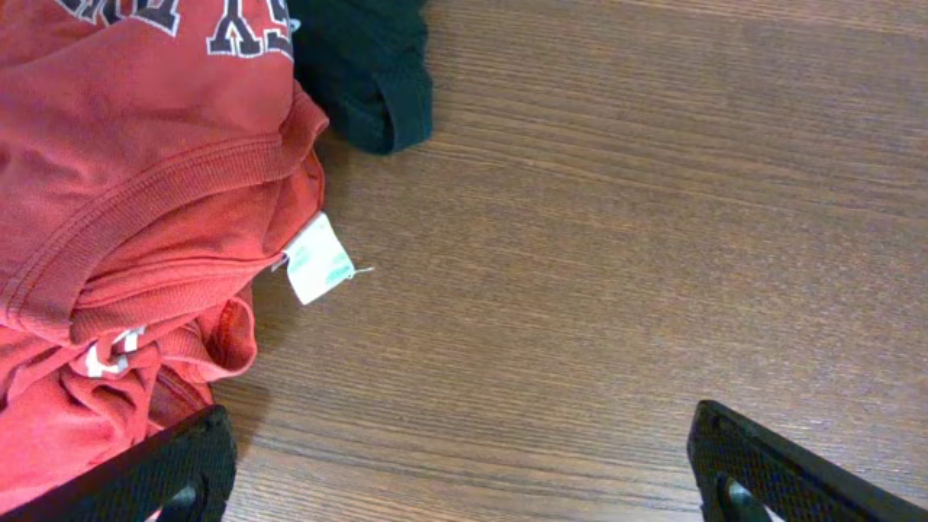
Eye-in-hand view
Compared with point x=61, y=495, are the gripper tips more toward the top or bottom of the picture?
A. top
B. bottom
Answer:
A.
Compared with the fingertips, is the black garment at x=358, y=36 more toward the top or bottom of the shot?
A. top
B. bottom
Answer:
A.
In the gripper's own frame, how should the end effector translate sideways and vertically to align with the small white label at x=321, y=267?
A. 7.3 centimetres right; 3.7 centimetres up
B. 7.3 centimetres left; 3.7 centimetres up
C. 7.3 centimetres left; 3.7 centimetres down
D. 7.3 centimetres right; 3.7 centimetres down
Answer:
C.
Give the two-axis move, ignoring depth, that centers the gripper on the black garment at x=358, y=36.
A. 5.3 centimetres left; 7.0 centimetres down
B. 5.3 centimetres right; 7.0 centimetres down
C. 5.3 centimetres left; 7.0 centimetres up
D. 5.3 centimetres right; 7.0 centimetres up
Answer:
C.
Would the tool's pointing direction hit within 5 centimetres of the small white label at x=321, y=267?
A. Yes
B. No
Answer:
B.
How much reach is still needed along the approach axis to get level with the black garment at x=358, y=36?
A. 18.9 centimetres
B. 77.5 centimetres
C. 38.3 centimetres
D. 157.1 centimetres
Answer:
A.
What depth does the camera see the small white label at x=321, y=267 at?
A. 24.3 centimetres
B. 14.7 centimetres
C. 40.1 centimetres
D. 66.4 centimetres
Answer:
A.
